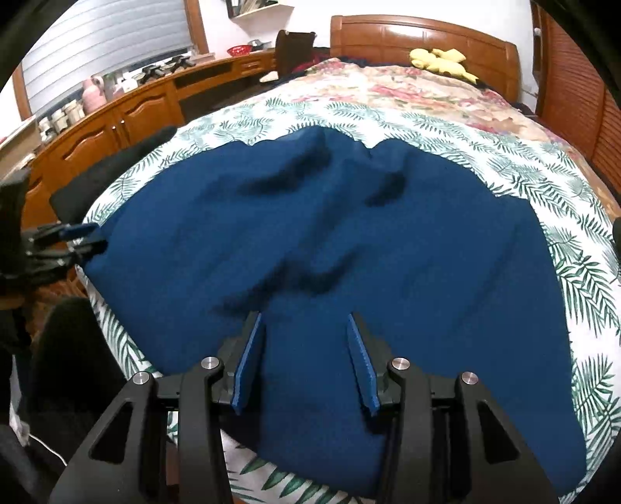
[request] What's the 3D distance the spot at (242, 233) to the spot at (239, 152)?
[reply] 211 mm
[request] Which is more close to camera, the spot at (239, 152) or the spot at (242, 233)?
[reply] the spot at (242, 233)
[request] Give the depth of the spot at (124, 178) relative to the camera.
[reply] 367 mm
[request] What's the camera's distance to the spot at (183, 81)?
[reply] 972 mm
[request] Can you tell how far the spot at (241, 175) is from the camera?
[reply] 216 mm
